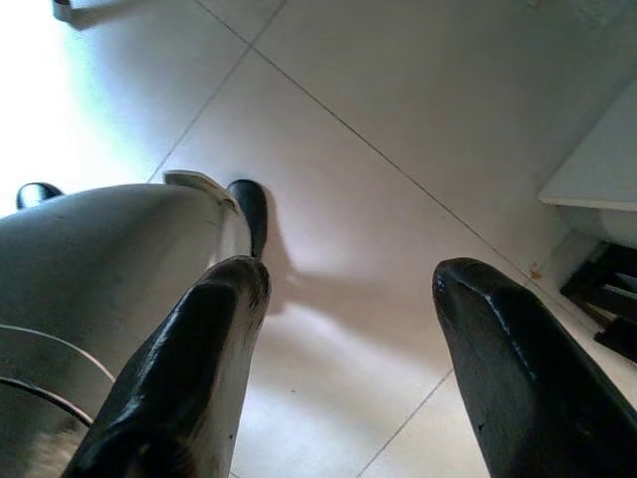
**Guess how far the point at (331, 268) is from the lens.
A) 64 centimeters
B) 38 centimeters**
A) 64 centimeters

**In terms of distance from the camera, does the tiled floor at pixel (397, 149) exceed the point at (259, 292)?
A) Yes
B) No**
A) Yes

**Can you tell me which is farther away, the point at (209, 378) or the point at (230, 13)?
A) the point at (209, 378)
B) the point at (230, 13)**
B) the point at (230, 13)

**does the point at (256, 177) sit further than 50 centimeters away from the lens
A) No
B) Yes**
B) Yes

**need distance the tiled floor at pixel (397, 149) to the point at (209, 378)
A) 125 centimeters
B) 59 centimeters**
B) 59 centimeters

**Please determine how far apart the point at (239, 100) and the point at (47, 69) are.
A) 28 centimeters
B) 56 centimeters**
A) 28 centimeters

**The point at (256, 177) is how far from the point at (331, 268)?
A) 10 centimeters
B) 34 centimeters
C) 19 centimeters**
C) 19 centimeters

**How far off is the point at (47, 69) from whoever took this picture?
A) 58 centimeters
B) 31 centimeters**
A) 58 centimeters

